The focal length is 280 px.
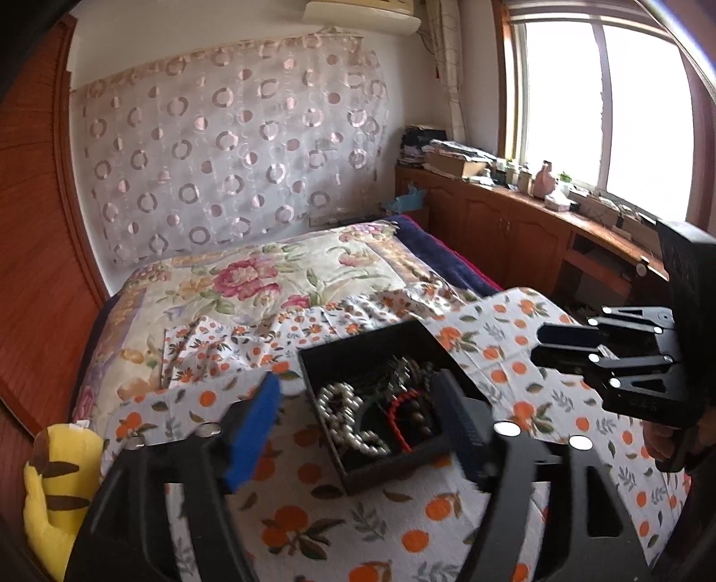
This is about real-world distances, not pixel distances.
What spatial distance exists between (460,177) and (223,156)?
1.572 metres

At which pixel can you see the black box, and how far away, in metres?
(358, 349), 0.268 metres

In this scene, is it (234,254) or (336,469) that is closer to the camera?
(336,469)

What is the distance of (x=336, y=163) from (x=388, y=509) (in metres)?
2.083

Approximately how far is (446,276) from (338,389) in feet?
2.803

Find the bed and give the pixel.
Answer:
(251, 286)

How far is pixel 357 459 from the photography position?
0.676ft

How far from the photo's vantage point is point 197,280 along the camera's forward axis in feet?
3.286

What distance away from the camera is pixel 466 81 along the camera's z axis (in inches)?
57.91

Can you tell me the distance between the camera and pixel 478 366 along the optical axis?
0.295m

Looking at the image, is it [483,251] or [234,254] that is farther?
[483,251]

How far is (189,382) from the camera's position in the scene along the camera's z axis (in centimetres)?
55.1

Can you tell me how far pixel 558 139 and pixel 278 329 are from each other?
6.390 feet

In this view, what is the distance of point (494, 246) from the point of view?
144.8 cm

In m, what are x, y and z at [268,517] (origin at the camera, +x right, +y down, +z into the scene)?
(-0.072, 0.172, 0.165)

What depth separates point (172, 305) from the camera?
84.8 cm

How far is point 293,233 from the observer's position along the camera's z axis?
6.694ft

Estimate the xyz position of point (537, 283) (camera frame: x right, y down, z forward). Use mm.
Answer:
(956, -111, 1232)

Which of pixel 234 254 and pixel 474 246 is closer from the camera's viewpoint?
pixel 234 254
